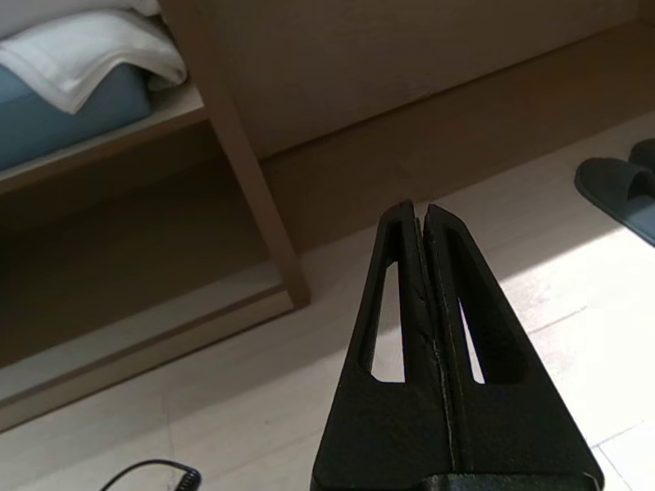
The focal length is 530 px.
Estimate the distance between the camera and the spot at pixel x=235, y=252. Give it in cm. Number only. 103.4
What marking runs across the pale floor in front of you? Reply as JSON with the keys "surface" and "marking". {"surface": "floor", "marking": "thin straight seam lines"}
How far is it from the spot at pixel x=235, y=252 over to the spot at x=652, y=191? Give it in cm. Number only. 79.4
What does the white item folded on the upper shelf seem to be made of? Soft fabric
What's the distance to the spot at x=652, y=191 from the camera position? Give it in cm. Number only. 93.3
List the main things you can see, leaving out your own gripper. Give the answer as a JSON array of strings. ["wooden shelf unit", "folded white cloth", "blue item under the cloth", "dark slippers", "black coiled cable", "pale floor"]
